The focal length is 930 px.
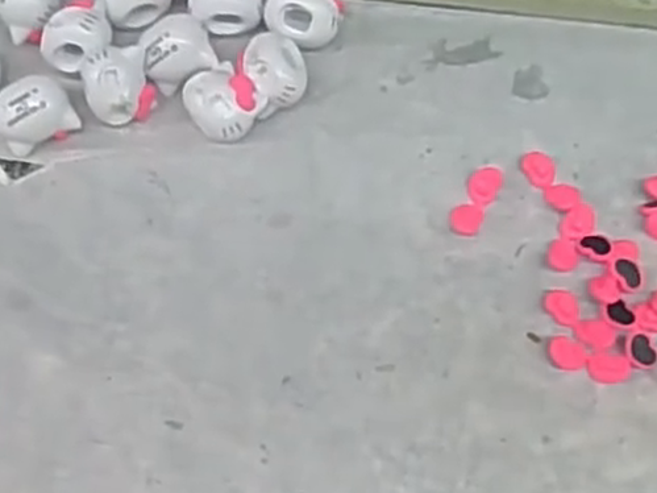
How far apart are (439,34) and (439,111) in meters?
0.031

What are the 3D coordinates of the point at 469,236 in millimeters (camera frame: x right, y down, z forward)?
(46, -3, 302)

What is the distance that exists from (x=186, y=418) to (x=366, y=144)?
4.19 inches

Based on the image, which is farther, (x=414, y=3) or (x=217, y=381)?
(x=414, y=3)

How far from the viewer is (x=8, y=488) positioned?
0.276 metres

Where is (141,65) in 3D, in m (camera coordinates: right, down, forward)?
(-0.062, -0.060, 0.306)

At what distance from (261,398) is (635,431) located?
0.113m

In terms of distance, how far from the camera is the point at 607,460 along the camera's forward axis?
0.278 metres

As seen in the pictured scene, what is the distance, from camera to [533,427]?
28.2 centimetres

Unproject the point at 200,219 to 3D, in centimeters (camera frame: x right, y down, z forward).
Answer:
(-4.2, -0.9, 30.4)

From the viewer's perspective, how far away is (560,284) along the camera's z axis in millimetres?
297

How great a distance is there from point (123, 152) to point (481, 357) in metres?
0.137

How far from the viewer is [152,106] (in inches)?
12.44

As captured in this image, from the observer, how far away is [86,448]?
0.914ft

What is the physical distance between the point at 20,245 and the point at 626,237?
0.197 meters

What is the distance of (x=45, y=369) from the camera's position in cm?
28.7

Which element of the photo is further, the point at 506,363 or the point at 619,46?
the point at 619,46

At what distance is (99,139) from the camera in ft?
1.032

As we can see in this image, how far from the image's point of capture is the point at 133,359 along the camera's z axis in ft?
0.949

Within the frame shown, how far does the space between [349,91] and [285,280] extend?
0.071m
